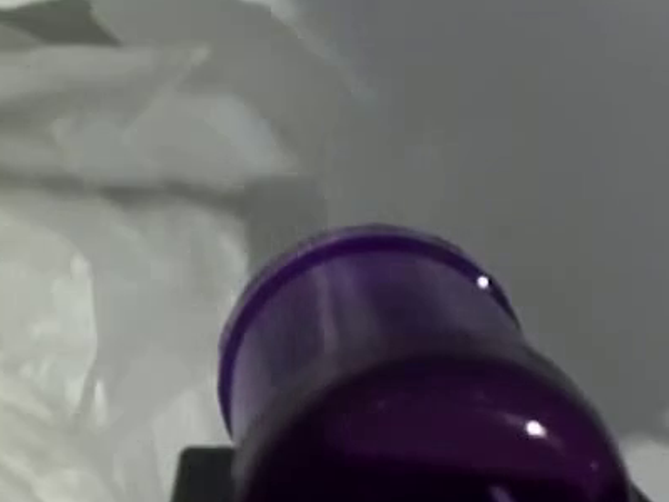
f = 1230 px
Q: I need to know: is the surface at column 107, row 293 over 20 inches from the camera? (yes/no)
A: No
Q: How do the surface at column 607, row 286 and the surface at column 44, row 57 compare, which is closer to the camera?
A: The surface at column 44, row 57
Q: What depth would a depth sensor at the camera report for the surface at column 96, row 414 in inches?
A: Approx. 11.5 inches
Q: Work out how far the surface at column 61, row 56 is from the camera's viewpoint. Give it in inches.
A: Approx. 9.9 inches
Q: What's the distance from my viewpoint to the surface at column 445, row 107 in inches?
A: Approx. 12.2 inches
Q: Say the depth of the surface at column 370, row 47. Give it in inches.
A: Approx. 11.9 inches
